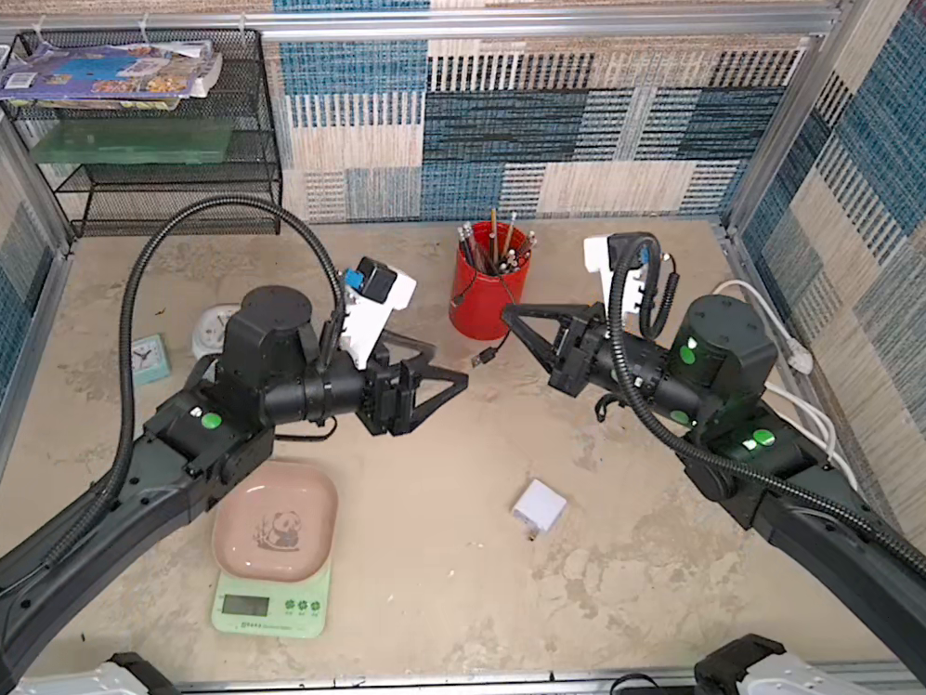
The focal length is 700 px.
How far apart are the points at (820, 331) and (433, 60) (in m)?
0.71
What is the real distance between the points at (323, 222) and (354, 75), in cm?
29.4
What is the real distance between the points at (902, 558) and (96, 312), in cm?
104.9
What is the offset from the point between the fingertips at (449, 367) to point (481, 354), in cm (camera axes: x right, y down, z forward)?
3.5, -1.1, 2.5
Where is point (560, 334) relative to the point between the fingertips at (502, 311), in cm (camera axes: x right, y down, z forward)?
4.6, 2.0, -3.9
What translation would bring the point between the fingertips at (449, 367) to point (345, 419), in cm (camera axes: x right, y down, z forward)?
-10.0, 4.4, -4.0
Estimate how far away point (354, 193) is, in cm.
122.1
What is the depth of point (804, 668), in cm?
62.4
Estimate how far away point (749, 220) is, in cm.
124.3
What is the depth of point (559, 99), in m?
1.09
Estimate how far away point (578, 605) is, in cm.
83.8
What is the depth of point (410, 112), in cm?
110.2
